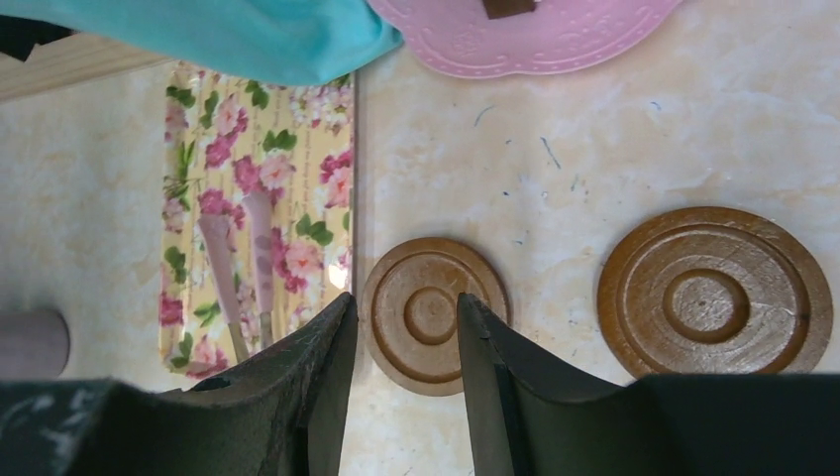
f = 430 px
* **the round brown saucer located at 430,270 side relative to gripper (left/right):** Right
* **fingers to the round brown saucer located at 430,270 forward along the gripper's axis:** 10 cm
